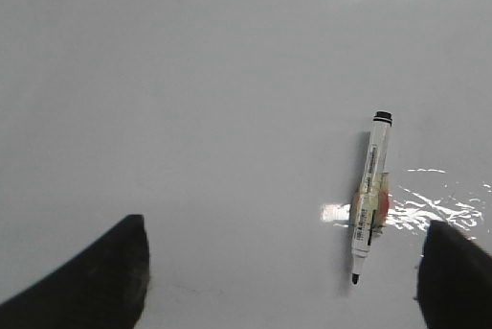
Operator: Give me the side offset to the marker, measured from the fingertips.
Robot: 68 millimeters to the right.
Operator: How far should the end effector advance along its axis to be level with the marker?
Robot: Around 232 millimeters.
